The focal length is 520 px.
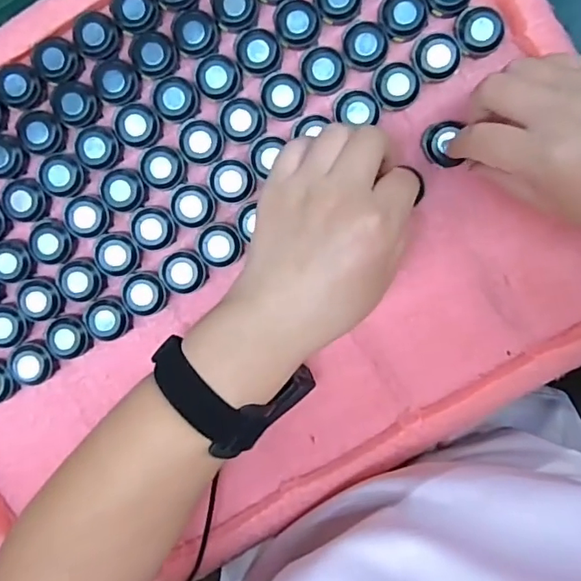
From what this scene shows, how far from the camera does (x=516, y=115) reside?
25.7cm

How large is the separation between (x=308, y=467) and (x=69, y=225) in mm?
231

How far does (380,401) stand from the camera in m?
0.364

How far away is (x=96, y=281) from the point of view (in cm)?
34.9

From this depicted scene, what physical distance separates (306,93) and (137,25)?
0.116 meters

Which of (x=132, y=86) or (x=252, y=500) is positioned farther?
(x=252, y=500)

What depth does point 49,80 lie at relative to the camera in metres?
0.329

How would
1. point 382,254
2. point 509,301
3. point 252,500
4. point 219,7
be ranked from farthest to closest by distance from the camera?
point 252,500
point 509,301
point 219,7
point 382,254

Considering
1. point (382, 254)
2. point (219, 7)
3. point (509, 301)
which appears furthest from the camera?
point (509, 301)

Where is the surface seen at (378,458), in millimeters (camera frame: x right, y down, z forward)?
(59, 109, 359)

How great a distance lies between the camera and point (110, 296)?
0.359 metres

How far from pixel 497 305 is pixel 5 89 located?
13.76 inches

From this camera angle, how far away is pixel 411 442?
35.3 centimetres

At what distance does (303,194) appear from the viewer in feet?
0.870

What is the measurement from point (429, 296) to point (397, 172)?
107mm

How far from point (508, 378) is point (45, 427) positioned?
0.319 meters

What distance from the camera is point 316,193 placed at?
261 mm

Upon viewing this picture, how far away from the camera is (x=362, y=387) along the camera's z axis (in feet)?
1.191

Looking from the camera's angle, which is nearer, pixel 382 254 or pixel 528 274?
pixel 382 254

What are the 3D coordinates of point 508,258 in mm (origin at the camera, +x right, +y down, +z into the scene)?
(143, -23, 332)

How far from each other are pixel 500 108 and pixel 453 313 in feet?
0.462

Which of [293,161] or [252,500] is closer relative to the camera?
[293,161]

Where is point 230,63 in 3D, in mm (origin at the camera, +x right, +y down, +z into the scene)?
(-38, -146, 316)
